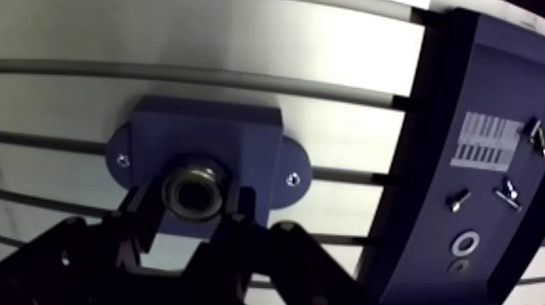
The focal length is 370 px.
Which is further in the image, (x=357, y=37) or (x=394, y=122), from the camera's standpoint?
(x=394, y=122)

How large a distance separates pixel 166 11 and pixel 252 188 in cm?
10.0

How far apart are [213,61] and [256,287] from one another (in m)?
0.168

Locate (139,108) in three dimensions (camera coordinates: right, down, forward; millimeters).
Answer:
(-65, -22, 170)

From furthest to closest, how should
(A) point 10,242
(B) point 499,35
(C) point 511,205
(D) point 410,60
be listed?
(A) point 10,242 → (C) point 511,205 → (D) point 410,60 → (B) point 499,35

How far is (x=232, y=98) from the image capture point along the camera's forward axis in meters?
0.191

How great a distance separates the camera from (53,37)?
6.63 inches

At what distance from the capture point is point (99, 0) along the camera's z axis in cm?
16.2

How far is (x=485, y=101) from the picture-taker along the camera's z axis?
0.187 meters

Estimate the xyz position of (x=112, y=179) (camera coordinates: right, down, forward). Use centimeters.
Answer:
(-10.0, 1.7, 21.1)

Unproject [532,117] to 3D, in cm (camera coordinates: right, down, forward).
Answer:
(16.9, -2.3, 19.1)

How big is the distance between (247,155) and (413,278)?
0.169 meters

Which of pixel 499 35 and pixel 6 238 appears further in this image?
pixel 6 238

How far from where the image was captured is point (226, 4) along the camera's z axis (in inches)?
6.59

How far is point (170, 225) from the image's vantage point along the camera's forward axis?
0.197m

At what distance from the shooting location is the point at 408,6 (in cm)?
17.8

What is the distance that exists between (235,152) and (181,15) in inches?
2.93

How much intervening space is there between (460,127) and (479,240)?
0.102 m

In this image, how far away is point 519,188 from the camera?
217 millimetres

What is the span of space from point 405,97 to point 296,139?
6.9 centimetres

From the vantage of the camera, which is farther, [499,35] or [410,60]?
[410,60]

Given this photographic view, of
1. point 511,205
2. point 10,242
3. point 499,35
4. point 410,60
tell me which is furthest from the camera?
point 10,242

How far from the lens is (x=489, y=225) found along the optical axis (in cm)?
23.1
